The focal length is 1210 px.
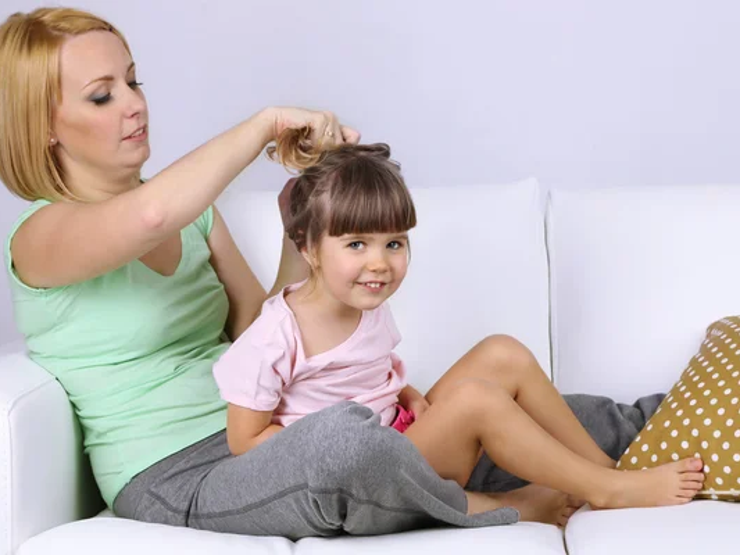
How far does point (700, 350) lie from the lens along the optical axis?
2102 millimetres

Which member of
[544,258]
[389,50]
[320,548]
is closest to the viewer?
[320,548]

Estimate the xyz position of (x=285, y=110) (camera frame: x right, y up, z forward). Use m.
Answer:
(-0.13, 0.25, 1.81)

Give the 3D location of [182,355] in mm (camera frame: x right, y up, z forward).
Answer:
(-318, -133, 2053)

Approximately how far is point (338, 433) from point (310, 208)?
0.42m

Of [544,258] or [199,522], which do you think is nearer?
[199,522]

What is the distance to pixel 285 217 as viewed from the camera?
77.5 inches

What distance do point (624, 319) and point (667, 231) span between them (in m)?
0.19

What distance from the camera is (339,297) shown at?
184cm

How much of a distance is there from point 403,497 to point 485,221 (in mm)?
834

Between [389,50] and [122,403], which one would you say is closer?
[122,403]

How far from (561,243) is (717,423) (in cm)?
55

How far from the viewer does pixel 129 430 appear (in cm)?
193

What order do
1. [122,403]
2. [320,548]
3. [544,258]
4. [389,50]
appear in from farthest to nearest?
[389,50], [544,258], [122,403], [320,548]

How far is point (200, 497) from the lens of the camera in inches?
69.9

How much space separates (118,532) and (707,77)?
6.70 feet

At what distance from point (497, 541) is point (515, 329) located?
2.28ft

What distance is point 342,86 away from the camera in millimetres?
3136

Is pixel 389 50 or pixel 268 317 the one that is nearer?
pixel 268 317

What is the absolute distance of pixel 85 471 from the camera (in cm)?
202

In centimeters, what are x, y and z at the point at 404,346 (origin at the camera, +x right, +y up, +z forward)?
(6, -13, 226)

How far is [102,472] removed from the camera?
1.93 meters

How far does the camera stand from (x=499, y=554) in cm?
160
